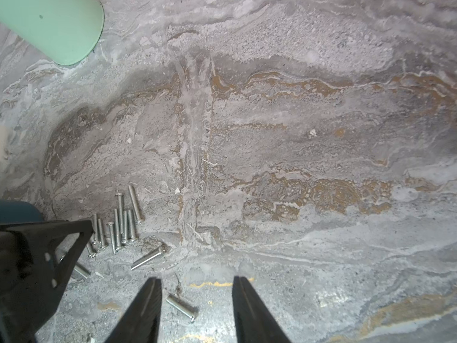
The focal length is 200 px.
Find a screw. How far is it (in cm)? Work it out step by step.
Pixel: (191, 313)
Opposite edges: (169, 295), (195, 318)
Apparent size = √((195 − 169)² + (318 − 295)²) = 35 px
Physical size ≈ 3.3 cm
Depth = focal length × physical size / apparent size = 200 × 3.3 / 35 = 18.9 cm
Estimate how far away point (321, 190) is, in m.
0.181
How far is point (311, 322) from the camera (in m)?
0.170
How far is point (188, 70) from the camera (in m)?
0.237
